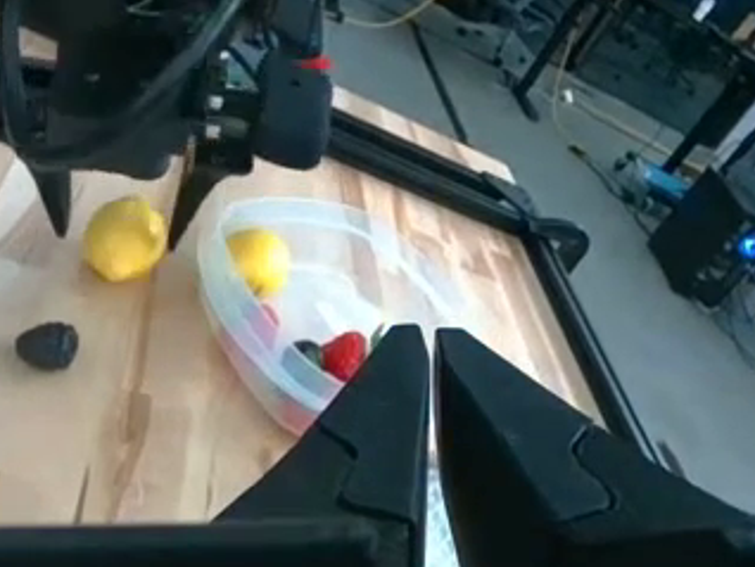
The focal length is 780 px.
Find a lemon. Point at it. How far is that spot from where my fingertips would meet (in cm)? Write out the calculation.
Where the fingertips would meet: at (448, 359), depth ≈ 10.9 cm
Lemon: at (127, 226), depth ≈ 41.3 cm
Forward = object depth - fingertip depth = 41.3 - 10.9 = 30.4 cm
Right of the fingertips ≈ -14.2 cm
Down from the fingertips ≈ -1.9 cm
Distance = √(forward² + right² + down²) = √(30.4² + (-14.2)² + (-1.9)²) = 33.6 cm
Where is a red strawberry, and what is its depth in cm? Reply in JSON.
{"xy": [338, 349], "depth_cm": 43.5}
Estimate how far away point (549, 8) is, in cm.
480.2
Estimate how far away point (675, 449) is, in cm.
243.5
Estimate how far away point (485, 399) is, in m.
0.082
